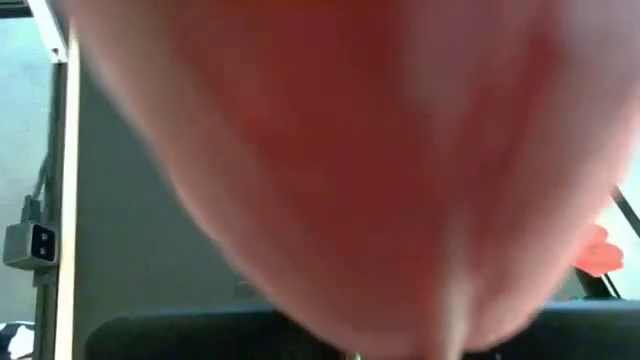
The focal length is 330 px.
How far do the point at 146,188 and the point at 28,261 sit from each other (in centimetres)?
14.8

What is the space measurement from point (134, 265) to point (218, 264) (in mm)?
104

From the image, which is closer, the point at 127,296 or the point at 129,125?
the point at 127,296

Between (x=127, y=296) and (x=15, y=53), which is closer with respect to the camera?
(x=127, y=296)

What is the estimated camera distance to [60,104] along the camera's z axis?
1.619 feet

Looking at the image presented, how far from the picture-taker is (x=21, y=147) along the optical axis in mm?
456

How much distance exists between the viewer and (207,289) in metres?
0.412

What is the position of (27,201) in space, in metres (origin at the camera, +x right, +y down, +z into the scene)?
(-0.364, 0.026, 0.390)

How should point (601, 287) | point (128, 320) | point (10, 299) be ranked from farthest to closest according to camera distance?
point (601, 287) > point (10, 299) > point (128, 320)

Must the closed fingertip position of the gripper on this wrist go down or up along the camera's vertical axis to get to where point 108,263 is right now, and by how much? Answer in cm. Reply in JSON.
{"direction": "down", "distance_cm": 8.7}

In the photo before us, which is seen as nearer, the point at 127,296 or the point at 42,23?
the point at 127,296

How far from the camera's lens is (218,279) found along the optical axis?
16.48 inches

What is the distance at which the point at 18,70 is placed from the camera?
0.508 meters

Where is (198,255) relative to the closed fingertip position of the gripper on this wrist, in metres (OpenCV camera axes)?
(-0.181, 0.081, 0.319)

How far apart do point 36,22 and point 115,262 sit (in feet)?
1.362

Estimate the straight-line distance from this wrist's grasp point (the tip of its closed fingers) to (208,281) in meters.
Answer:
0.365

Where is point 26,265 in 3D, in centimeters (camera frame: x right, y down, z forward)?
(-34.0, 9.6, 36.3)

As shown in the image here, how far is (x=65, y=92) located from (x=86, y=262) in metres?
0.283

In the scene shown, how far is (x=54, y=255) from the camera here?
0.391 m

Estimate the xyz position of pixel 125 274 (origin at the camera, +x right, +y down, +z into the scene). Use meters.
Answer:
(-0.254, 0.119, 0.405)

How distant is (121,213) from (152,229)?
0.049 m

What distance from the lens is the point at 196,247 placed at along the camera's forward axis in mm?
432

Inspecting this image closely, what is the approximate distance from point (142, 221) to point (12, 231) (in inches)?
5.05

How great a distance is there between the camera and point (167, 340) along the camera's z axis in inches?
1.35

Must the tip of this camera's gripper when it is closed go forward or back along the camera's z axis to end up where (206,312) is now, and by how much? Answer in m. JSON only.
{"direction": "back", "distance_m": 0.074}

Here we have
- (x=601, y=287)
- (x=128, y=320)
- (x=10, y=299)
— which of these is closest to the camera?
(x=128, y=320)

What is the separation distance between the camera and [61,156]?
45.7cm
